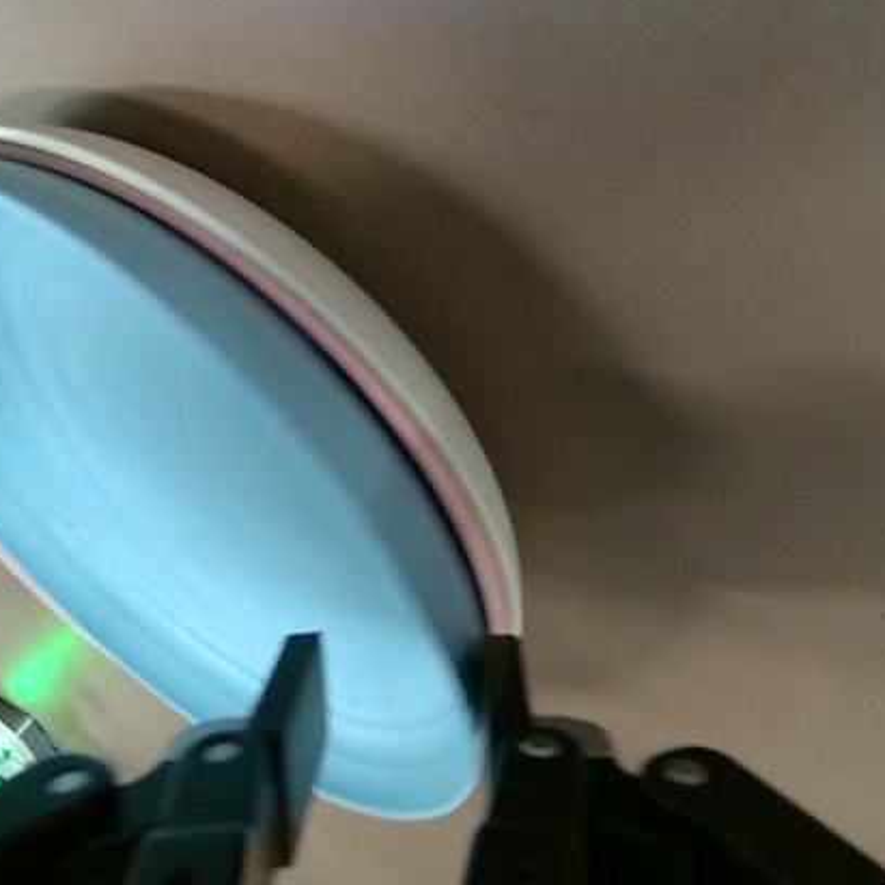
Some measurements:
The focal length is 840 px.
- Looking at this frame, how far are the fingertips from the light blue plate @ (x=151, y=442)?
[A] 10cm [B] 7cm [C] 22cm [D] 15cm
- A
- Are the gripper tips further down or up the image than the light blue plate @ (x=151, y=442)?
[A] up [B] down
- B
